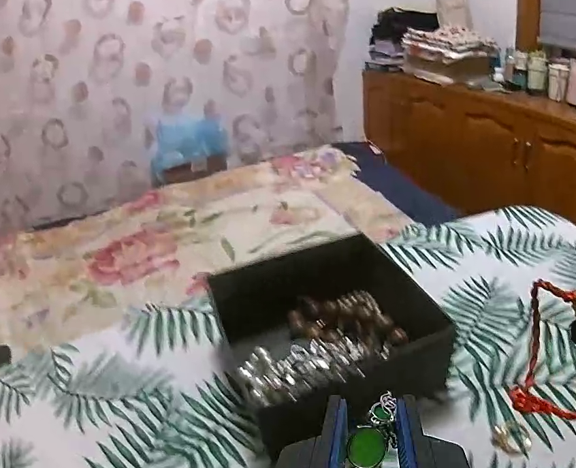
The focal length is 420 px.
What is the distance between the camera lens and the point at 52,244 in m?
1.213

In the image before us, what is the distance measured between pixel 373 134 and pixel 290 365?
2.195 m

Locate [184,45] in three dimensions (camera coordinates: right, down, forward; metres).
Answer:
(-0.534, -0.925, 1.869)

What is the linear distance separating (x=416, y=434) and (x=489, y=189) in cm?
166.2

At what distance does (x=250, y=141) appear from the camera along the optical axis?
215.2cm

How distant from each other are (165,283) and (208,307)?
62.3cm

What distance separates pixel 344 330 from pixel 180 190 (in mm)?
1201

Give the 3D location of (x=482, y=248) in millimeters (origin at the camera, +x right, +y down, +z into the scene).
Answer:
(195, 11, 392)

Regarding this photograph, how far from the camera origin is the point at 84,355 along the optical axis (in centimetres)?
32.4

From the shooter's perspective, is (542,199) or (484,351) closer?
(484,351)

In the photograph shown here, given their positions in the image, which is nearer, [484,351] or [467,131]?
[484,351]

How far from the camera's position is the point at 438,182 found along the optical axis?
1850mm

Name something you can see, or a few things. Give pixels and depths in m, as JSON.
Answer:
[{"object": "wooden cabinet", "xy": [509, 140], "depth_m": 1.380}, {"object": "black open box", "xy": [345, 276], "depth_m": 0.333}]

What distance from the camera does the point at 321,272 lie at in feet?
1.068

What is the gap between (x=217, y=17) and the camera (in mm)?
1857

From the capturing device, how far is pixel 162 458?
0.762ft

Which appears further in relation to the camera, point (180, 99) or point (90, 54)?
point (180, 99)

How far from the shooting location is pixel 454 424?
0.225 metres
